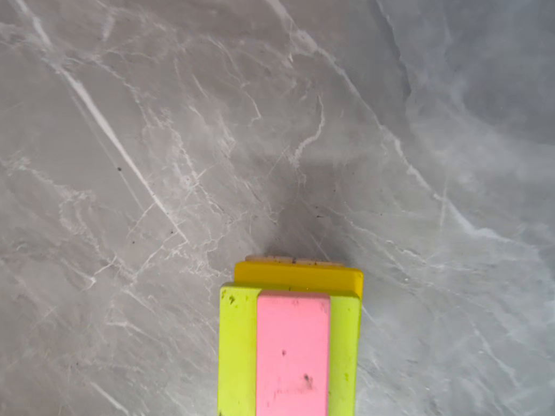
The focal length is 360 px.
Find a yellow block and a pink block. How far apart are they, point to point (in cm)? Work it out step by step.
Yellow block: pixel (298, 275), depth ≈ 16.7 cm
Pink block: pixel (292, 373), depth ≈ 13.8 cm
Difference across the image ≈ 3.4 cm
Depth difference = 16.7 − 13.8 = 2.9 cm
Distance = √(difference across the image² + depth difference²) = √(3.4² + 2.9²) = 4.5 cm
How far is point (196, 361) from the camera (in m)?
0.24
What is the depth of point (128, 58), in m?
0.23
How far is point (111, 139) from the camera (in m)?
0.23
